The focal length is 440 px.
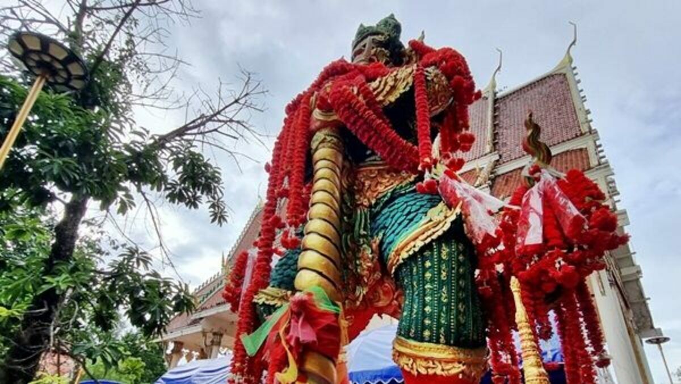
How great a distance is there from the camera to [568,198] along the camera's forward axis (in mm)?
1401

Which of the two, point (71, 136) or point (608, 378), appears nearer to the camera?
point (71, 136)

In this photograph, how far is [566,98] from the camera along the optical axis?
29.4 feet

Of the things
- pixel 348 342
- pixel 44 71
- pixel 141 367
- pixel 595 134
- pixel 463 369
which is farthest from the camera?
pixel 595 134

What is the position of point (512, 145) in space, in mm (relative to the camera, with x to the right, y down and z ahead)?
(3485, -951, 8836)

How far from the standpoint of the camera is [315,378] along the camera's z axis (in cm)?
131

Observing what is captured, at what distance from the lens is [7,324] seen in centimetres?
319

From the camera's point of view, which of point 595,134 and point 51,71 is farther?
point 595,134

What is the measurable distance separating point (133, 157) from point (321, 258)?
3.03m

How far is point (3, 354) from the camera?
3.98 metres

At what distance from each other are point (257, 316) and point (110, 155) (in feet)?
7.89

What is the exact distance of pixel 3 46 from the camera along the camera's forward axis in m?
3.62

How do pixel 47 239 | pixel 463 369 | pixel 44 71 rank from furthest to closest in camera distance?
1. pixel 47 239
2. pixel 44 71
3. pixel 463 369

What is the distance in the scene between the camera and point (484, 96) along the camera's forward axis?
10750 mm

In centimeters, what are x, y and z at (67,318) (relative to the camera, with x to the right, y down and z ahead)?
(-238, 111, 379)

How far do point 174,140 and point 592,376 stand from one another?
174 inches

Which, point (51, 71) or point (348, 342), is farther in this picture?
point (51, 71)

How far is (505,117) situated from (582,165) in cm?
337

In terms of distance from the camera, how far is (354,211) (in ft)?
6.19

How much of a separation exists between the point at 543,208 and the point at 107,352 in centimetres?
324

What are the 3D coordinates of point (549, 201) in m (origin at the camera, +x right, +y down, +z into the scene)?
(0.68, 0.03, 1.41)

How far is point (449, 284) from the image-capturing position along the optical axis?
1402 millimetres

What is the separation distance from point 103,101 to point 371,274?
3735mm
